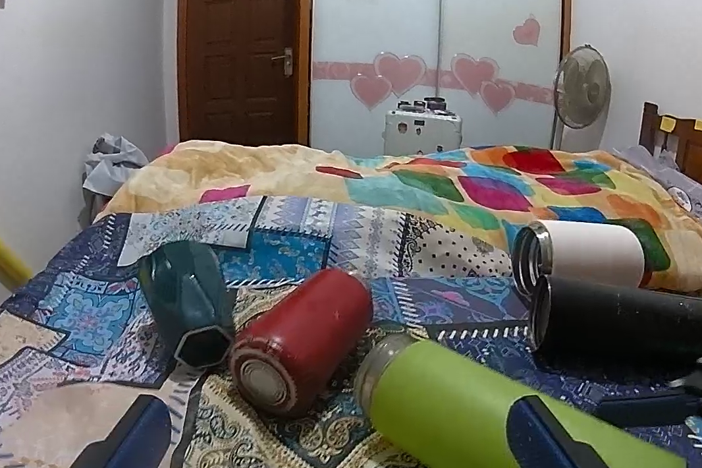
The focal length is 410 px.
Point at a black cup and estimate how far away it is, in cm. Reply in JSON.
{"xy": [629, 327], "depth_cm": 25.3}
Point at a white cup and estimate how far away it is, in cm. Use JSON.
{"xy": [583, 251], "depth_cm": 33.2}
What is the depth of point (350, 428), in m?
0.232
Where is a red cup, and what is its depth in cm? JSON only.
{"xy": [303, 343], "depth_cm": 23.0}
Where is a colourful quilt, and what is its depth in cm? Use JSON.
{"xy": [471, 188], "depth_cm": 82.5}
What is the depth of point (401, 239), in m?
0.617
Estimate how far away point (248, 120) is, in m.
2.594
